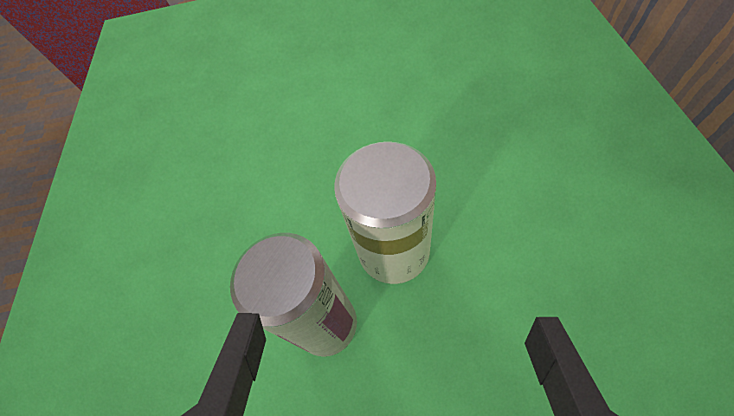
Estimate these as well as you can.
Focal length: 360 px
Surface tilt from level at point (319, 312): 90 deg
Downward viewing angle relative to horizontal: 60 deg
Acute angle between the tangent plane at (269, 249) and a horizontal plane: 0 deg
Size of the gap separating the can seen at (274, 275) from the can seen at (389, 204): 2.9 centimetres
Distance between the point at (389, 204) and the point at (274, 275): 7.8 centimetres
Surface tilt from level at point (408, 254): 90 deg
